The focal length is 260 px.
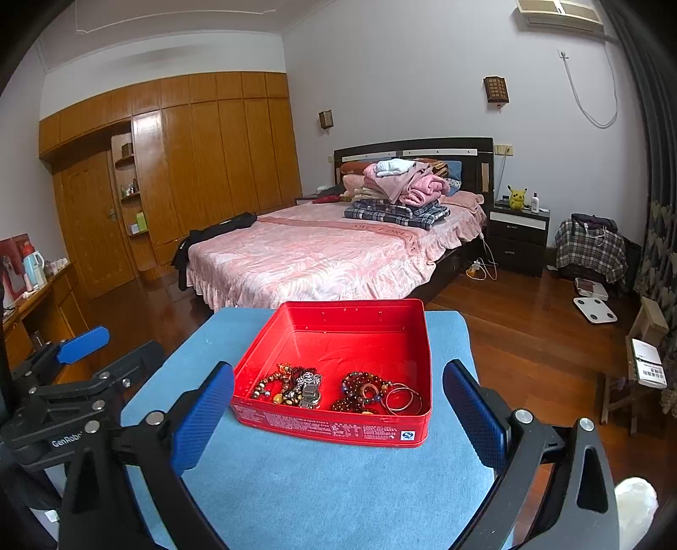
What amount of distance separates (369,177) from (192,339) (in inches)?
50.14

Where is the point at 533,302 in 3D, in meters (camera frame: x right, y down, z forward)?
(1.206, 0.082, 1.277)

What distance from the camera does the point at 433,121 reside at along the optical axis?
6.396 feet

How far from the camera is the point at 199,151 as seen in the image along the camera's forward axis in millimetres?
2523

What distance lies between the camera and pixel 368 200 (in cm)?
148.3

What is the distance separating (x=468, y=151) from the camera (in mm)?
1817

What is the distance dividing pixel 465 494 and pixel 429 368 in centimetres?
15.3

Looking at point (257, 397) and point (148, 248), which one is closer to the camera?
point (257, 397)

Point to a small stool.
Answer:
(643, 334)

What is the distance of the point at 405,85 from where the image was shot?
6.347 feet

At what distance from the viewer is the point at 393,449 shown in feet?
0.820

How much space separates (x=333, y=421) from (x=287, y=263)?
2.575ft

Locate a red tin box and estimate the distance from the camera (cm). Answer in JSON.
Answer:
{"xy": [338, 427], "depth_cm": 24.8}

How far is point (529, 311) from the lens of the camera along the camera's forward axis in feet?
3.965

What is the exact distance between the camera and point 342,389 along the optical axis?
12.87 inches

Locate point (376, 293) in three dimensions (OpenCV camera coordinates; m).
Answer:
(0.150, 0.018, 1.027)

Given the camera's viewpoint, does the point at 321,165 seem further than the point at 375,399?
Yes

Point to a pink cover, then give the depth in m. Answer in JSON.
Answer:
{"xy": [330, 253], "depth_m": 1.039}

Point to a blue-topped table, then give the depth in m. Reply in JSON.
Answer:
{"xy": [338, 486], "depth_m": 0.216}

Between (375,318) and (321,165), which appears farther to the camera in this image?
(321,165)

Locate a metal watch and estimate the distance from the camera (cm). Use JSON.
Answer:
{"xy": [311, 391], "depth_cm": 33.0}

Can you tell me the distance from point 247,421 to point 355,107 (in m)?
3.149
